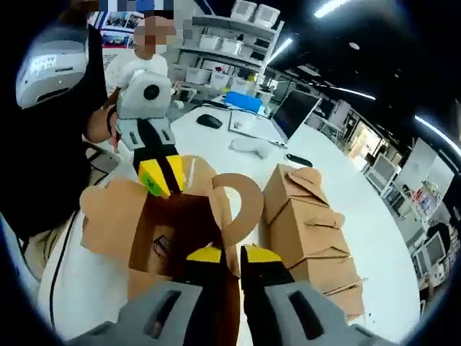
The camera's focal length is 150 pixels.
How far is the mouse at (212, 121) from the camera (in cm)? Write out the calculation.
Actual size ≈ 9.9 cm
Opposite edges: (197, 117), (222, 124)
Size in pixels = sqrt((222 - 197)^2 + (124 - 117)^2) = 26 px
Distance = focal length * actual size / size in pixels = 150 * 9.9 / 26 = 57.1 cm
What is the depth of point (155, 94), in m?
0.164
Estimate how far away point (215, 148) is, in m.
0.434
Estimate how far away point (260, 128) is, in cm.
67.0
